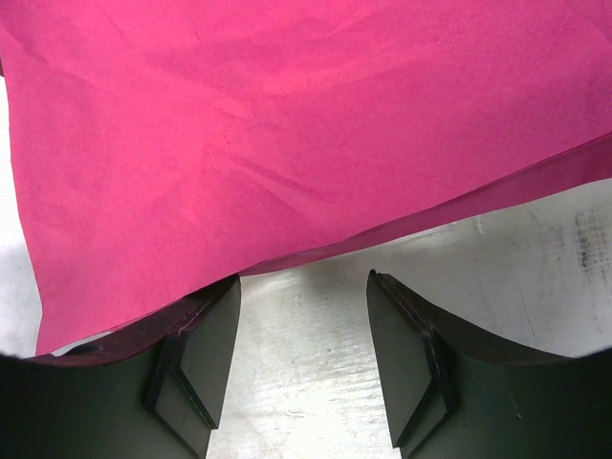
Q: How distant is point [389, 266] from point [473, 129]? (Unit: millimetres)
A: 87
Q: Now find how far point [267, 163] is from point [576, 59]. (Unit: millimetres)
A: 81
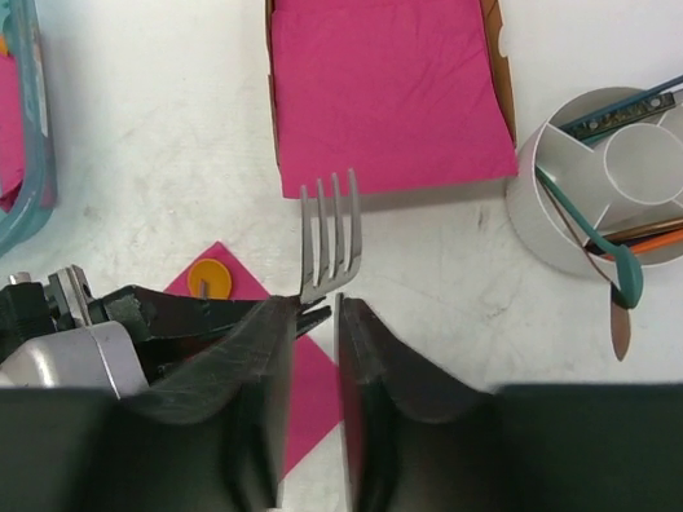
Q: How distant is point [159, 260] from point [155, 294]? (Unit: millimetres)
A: 315
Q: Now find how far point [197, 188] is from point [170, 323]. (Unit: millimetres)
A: 332
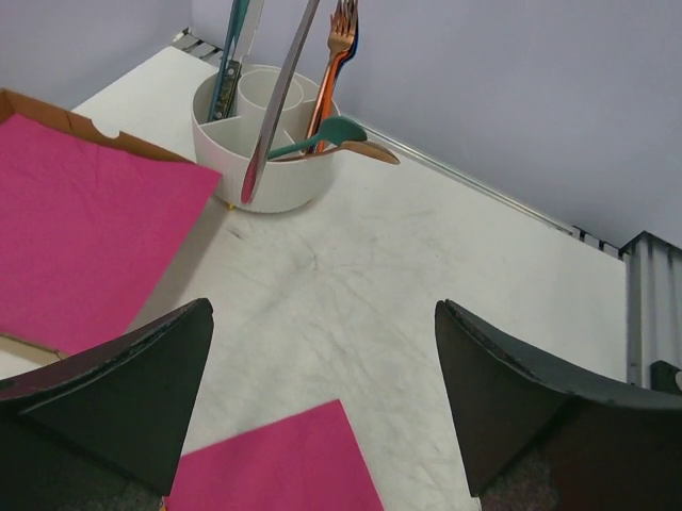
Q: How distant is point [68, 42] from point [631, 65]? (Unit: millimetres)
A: 631
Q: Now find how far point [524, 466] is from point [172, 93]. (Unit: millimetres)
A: 584
